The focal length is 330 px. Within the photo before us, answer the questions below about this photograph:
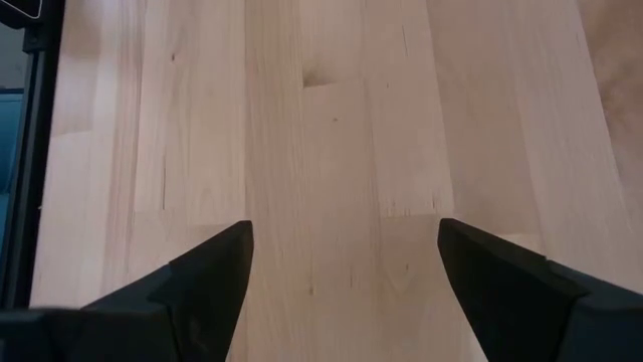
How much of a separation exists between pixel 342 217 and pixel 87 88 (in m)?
0.252

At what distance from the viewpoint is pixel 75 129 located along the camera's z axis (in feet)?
0.921

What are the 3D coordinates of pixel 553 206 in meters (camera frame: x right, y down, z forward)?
(0.140, 0.014, 0.195)

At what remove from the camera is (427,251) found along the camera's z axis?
0.204 m

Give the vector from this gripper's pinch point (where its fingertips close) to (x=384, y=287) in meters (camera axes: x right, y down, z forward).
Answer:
(0.030, 0.047, 0.097)

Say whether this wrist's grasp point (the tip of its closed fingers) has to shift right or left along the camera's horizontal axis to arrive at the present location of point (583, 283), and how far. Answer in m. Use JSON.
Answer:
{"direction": "right", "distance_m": 0.043}

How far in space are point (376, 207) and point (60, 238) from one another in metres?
0.252

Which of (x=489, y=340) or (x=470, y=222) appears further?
(x=470, y=222)

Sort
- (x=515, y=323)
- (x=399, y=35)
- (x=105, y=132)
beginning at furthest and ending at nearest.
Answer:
(x=105, y=132) → (x=399, y=35) → (x=515, y=323)

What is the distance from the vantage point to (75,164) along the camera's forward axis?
27.4 cm

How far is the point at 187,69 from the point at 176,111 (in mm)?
36

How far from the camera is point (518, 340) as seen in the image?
7.3 cm

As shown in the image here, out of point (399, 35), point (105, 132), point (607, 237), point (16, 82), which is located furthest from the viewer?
point (16, 82)

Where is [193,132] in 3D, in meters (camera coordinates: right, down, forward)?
(-0.098, -0.039, 0.255)

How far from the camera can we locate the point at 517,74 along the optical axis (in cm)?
21.3

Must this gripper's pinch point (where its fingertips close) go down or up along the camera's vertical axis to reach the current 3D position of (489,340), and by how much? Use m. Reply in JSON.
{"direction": "down", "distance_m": 0.022}

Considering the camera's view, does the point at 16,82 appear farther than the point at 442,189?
Yes

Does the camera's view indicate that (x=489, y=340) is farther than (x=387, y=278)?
No

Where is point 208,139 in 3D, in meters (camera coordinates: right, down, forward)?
(-0.085, -0.033, 0.251)

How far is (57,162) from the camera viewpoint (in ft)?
0.913

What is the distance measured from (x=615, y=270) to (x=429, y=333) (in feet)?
0.358

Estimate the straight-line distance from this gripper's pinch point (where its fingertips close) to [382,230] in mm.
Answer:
108

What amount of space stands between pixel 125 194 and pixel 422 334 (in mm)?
239

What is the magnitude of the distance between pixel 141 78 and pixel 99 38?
6.7 cm

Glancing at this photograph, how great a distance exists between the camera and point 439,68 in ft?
0.738

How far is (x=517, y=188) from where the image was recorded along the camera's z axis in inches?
7.90

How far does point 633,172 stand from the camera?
0.190 metres
